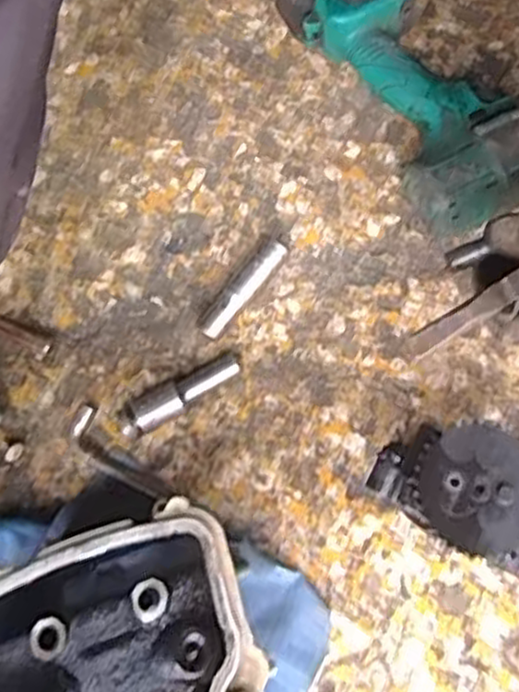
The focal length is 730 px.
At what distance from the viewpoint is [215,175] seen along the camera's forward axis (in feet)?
1.713

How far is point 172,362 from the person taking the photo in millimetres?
497

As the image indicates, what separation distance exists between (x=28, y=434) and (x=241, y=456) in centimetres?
13.8

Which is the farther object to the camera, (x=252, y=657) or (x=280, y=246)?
(x=280, y=246)

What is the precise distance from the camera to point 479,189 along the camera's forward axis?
1.441ft

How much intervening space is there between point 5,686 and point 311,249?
28.8 centimetres

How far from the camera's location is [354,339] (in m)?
0.485

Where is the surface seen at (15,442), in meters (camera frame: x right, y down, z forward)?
(-0.151, 0.053, 0.499)

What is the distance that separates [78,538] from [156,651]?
0.066 m

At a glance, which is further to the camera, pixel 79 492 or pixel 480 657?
pixel 79 492

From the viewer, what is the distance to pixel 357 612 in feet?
1.494

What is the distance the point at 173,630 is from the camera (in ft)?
1.341

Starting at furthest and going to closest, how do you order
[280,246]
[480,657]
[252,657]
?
[280,246], [480,657], [252,657]

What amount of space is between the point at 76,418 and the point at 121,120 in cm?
21.8

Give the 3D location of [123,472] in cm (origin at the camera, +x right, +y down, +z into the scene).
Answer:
(-8.1, 7.0, 48.5)

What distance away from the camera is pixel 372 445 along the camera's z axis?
47.1cm

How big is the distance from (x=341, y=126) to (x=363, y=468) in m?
0.238

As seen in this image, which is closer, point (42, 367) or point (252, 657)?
point (252, 657)

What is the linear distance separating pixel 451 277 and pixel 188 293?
179 mm

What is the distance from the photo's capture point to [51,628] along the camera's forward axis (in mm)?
426

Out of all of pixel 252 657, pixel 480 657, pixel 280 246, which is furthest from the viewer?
pixel 280 246

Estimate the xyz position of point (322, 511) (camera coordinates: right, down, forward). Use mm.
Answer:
(40, 92, 468)

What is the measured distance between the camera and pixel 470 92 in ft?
1.522
